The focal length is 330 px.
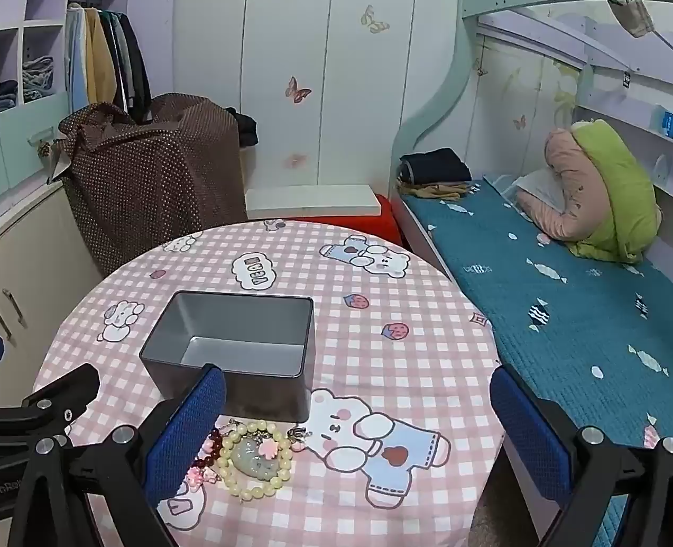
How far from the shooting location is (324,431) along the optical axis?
259 mm

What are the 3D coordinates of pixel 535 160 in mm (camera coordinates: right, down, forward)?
(1167, -675, 1598)

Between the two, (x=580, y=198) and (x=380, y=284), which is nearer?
(x=380, y=284)

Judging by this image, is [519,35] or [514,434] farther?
[519,35]

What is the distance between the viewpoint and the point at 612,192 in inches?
36.87

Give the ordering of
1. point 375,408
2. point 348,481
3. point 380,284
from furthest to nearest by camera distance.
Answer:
point 380,284 → point 375,408 → point 348,481

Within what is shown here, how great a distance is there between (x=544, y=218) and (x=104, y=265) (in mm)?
1761

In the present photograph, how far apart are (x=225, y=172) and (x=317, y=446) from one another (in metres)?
1.061

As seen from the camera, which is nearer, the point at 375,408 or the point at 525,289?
the point at 375,408

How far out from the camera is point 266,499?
0.670ft

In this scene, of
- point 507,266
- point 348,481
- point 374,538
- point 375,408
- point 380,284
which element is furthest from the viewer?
point 507,266

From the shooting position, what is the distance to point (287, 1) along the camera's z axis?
109.9cm

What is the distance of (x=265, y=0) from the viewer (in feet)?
3.549

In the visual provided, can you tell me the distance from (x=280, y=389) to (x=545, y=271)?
1.072m

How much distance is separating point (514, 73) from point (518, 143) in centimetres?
41.3

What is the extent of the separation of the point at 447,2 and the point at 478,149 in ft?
2.729

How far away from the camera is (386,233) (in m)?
1.440

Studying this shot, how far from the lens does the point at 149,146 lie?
2.464ft

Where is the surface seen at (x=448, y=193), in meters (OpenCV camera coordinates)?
(0.508, -0.365, 1.404)

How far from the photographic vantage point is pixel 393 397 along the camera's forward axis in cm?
28.9

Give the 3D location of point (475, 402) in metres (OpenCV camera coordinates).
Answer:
(0.132, 0.125, 0.278)

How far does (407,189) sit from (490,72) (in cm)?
81.4

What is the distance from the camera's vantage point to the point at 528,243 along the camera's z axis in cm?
113.7
